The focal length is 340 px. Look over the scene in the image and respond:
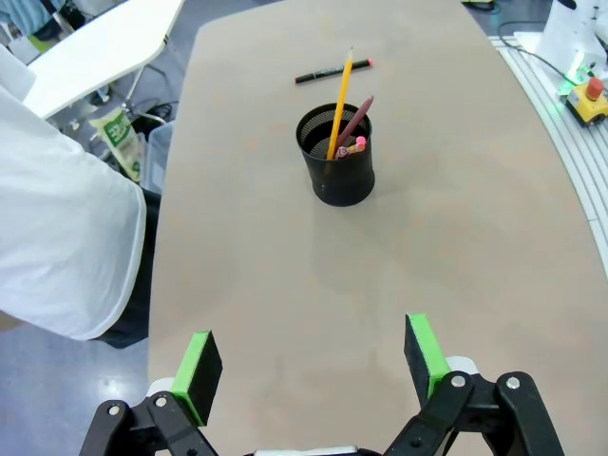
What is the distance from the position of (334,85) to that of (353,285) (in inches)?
12.93

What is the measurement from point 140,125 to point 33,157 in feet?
5.69

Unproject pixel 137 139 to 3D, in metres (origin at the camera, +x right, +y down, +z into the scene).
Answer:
(-0.926, -0.539, 1.702)

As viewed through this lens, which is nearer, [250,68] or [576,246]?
[576,246]

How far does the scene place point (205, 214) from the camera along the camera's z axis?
47.3cm

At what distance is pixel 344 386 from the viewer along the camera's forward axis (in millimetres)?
346

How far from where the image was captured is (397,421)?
1.047 ft

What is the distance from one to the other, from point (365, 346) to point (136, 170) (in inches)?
65.43

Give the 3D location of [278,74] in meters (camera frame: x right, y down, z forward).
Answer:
(-0.046, -0.286, 0.562)

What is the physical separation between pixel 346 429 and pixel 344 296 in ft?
0.49

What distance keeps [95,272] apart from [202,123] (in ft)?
1.04

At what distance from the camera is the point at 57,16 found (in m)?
1.19

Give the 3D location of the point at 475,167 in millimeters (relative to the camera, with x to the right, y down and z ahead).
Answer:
(227, -92, 414)

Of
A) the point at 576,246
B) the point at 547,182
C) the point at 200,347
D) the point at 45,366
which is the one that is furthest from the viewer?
the point at 45,366

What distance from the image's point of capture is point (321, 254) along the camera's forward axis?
1.357 ft

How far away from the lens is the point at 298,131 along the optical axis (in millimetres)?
367

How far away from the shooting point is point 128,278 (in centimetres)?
58.6

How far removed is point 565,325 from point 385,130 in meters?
0.35

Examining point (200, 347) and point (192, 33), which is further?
point (192, 33)

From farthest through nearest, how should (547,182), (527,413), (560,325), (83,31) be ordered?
1. (83,31)
2. (547,182)
3. (560,325)
4. (527,413)

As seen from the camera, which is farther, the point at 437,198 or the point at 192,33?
the point at 192,33

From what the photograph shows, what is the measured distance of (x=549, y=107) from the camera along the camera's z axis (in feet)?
1.87

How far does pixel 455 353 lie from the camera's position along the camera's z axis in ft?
1.09
